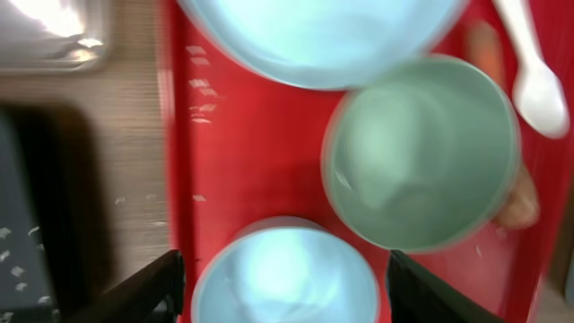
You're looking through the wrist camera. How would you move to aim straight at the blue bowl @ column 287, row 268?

Right by 0.0 inches; down by 4.0 inches

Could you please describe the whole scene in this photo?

A red tray on a wooden surface holds a green bowl, light blue dishes and a white spoon, with a blurry brown object partly hidden behind the green bowl. A dark object with small pale marks is at the left, and part of a shiny metallic item shows at the top left. Two dark gripper fingers come in from the bottom edge.

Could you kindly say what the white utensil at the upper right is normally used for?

It looks like a spoon, which is normally used for eating, stirring or scooping food.

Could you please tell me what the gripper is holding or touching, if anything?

The gripper's fingers are open on either side of a light blue bowl, with no clear sign that they are gripping it.

